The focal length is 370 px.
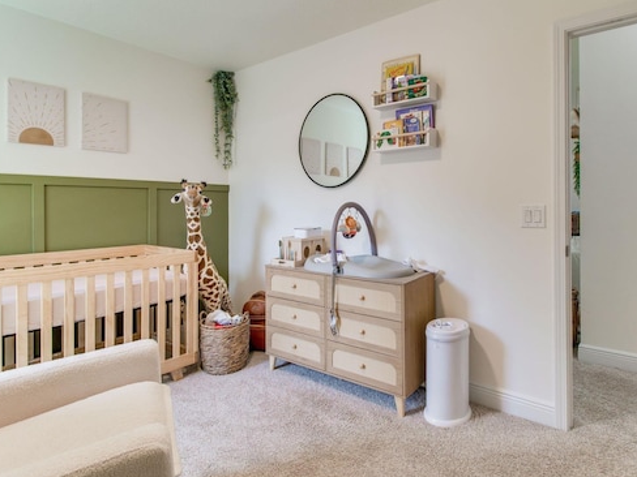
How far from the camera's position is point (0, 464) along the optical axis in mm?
1121

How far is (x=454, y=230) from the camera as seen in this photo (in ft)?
7.02

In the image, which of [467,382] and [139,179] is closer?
[467,382]

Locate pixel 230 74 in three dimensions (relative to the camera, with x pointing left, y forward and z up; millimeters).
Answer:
(793, 3434, 1510)

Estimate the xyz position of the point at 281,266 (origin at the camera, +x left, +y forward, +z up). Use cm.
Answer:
(24, 254, -19)

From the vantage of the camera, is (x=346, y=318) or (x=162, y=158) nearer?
(x=346, y=318)

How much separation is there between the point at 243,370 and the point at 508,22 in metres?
2.74

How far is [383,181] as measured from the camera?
245 centimetres

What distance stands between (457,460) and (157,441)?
131cm

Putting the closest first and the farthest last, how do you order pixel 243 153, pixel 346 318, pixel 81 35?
pixel 346 318
pixel 81 35
pixel 243 153

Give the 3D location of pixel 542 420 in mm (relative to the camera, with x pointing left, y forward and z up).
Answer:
(-1174, 1848, -951)

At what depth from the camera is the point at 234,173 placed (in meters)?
3.57

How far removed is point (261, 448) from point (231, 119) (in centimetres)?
276

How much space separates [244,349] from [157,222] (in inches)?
52.0

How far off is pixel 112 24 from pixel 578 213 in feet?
12.4

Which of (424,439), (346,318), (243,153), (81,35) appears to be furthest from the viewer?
(243,153)

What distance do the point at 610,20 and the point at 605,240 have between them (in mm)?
1544

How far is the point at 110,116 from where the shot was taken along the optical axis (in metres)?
2.91

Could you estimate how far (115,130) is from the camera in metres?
2.95

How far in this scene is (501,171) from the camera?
1.95 metres

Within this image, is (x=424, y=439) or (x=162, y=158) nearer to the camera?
(x=424, y=439)

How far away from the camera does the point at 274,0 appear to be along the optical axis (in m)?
2.21

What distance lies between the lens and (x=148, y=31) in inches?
107
